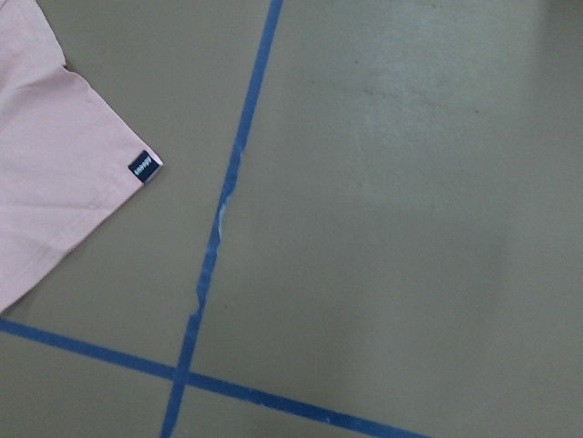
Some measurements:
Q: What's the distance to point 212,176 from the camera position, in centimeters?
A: 33.7
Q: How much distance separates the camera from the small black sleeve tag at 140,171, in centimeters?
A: 34.4
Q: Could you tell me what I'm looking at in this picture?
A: A piece of pink fabric with a small dark tag lies at the left of a plain grey-brown surface crossed by blue lines.
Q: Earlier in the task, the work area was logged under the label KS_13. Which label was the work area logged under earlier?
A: KS_13
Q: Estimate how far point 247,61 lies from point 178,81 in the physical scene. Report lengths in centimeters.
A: 6.0
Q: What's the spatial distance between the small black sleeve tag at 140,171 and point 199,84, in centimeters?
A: 8.7
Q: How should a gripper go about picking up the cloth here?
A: Pinch a loose edge gently and lift slowly so the fabric doesn't bunch up.
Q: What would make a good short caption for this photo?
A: Pink cloth resting beside crossing blue lines.
